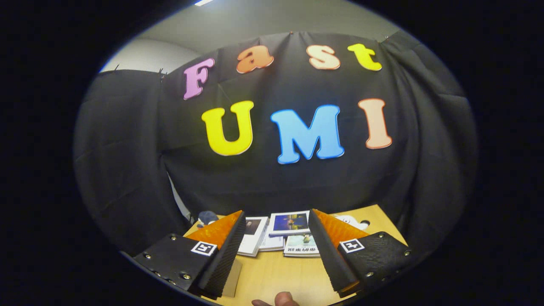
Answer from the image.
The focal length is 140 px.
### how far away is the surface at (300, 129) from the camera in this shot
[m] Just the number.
0.631

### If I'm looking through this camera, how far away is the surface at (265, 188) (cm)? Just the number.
74.3

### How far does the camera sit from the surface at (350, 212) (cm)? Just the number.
65.0

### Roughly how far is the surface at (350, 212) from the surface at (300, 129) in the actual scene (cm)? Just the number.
58.8

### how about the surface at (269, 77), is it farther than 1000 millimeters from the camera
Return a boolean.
False

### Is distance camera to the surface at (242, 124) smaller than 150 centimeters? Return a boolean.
True

